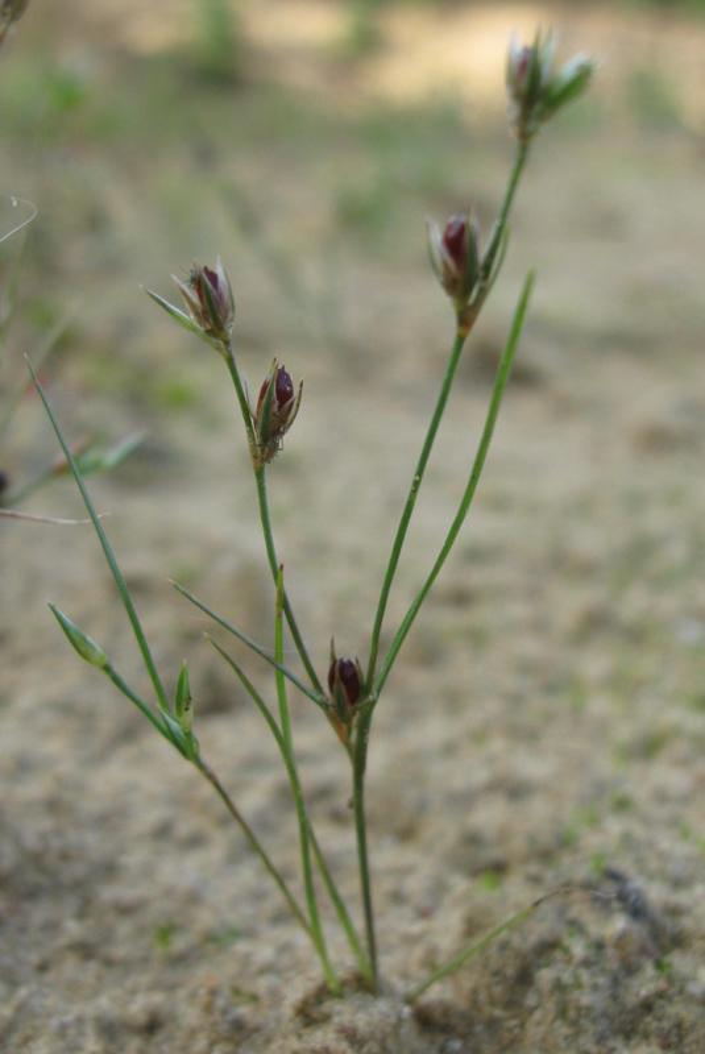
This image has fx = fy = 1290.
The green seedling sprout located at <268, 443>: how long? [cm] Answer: Approx. 5.1 cm
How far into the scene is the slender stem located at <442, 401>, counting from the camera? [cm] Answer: Approx. 6.7 cm
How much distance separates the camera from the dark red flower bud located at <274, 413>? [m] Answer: Approx. 0.068 m
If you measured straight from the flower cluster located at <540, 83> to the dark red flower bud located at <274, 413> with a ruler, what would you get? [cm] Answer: Approx. 2.2 cm
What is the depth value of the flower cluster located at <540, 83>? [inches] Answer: Approx. 2.6 in
